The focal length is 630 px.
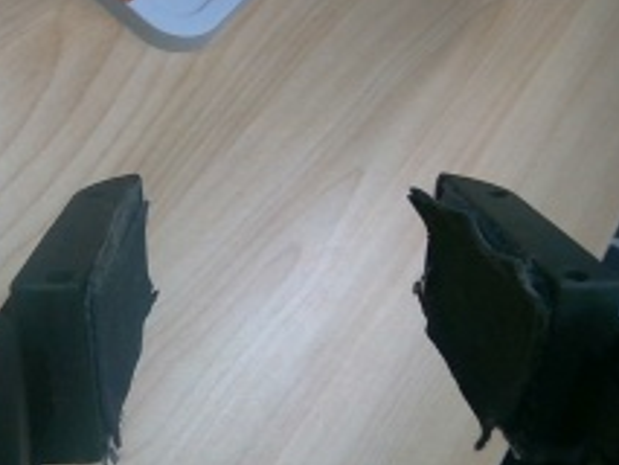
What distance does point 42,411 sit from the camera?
3.07 inches

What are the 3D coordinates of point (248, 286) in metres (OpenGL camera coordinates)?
(-0.024, -0.021, -0.246)

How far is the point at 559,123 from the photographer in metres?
0.344

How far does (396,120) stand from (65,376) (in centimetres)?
24.3

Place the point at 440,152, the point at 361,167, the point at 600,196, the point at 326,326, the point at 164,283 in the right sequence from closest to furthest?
the point at 164,283 → the point at 326,326 → the point at 361,167 → the point at 440,152 → the point at 600,196

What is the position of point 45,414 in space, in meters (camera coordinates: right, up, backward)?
(-0.034, -0.024, -0.078)

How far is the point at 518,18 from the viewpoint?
0.352 metres

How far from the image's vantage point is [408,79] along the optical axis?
1.010ft

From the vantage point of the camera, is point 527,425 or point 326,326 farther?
point 326,326

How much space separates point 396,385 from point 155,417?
0.101 m

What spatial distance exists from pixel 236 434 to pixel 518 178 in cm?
18.8

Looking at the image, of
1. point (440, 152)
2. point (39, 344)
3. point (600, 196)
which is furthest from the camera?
point (600, 196)

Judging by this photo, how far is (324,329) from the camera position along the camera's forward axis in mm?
256

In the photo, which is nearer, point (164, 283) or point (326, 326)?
point (164, 283)

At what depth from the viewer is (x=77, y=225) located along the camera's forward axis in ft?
0.300

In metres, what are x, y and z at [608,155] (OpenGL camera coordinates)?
(0.159, 0.041, -0.355)

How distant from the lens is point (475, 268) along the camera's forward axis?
0.313ft

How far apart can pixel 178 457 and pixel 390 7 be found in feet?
0.754

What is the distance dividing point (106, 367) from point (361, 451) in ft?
0.616

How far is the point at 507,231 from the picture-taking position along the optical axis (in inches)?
3.63

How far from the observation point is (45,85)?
231 millimetres

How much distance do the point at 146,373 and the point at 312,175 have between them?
4.24 inches

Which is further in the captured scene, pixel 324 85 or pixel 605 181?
pixel 605 181
